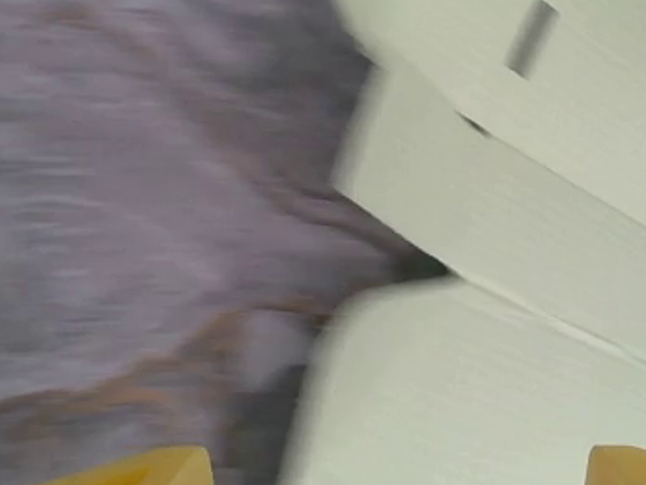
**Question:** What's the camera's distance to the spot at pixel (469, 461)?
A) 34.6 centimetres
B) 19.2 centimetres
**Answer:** B

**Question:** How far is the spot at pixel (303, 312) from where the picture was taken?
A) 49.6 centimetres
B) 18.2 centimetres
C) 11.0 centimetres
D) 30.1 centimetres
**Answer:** B

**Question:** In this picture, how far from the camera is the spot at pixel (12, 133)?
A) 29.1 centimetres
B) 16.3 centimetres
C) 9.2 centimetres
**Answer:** B

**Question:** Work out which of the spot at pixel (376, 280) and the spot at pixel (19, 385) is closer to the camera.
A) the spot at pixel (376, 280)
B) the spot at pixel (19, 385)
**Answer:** B

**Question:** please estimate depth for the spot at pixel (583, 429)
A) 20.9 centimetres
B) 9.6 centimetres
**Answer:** A

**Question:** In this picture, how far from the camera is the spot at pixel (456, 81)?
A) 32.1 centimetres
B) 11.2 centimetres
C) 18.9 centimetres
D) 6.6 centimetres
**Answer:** C

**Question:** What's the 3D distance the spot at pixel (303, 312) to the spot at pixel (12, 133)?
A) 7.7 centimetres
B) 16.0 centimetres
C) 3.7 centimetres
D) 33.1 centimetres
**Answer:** A

